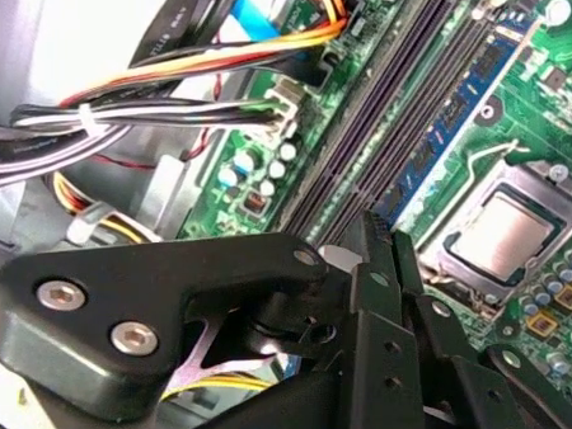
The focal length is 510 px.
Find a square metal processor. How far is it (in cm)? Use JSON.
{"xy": [503, 235], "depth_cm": 21.1}
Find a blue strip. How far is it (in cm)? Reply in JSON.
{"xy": [256, 23], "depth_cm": 14.4}
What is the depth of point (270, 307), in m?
0.108
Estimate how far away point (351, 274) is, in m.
0.126
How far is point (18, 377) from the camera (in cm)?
7.0
